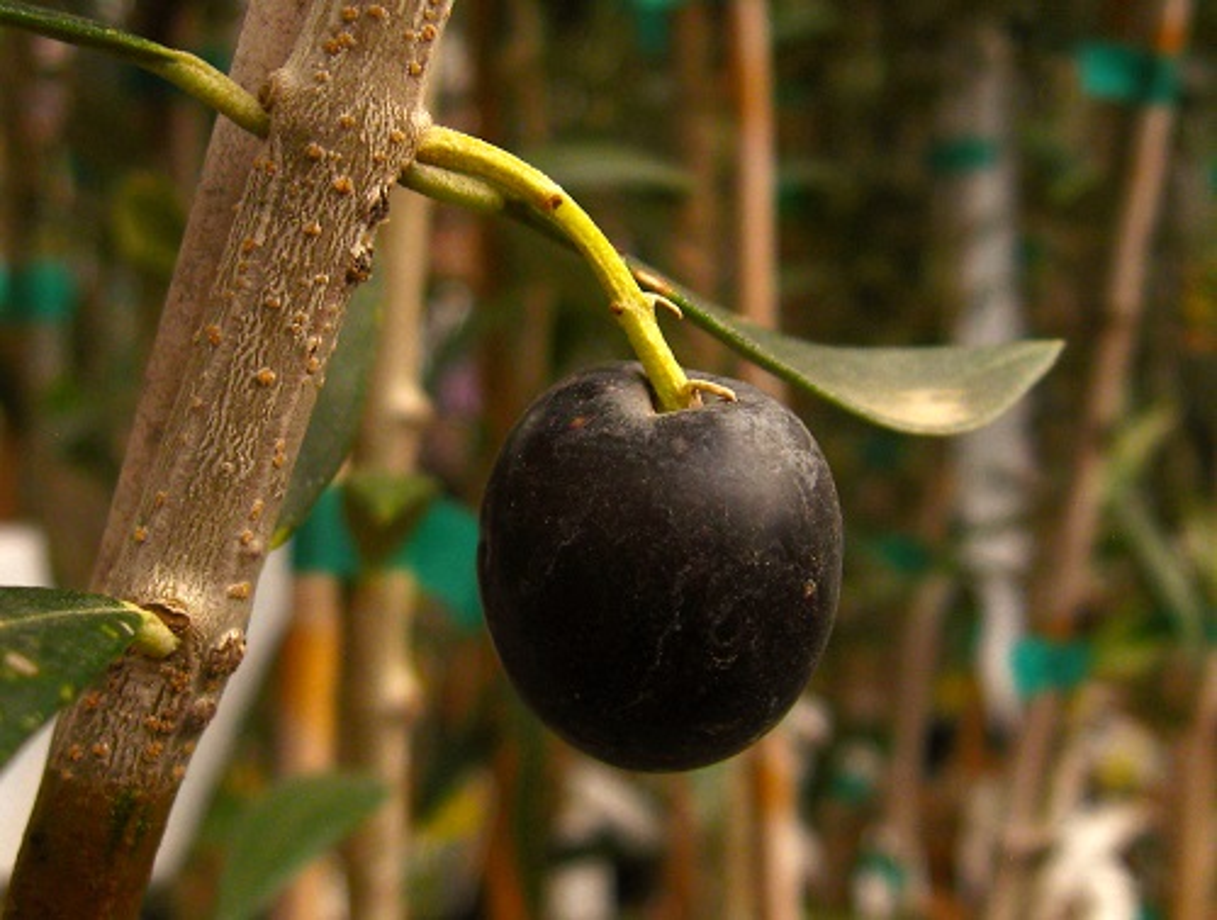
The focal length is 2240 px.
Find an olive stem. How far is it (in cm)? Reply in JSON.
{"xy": [582, 239], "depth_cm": 11.9}
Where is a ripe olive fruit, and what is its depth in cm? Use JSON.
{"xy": [658, 565], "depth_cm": 11.9}
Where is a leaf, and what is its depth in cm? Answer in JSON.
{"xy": [879, 371], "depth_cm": 14.2}
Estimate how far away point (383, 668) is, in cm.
21.2
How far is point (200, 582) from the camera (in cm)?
11.6
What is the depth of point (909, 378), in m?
0.142
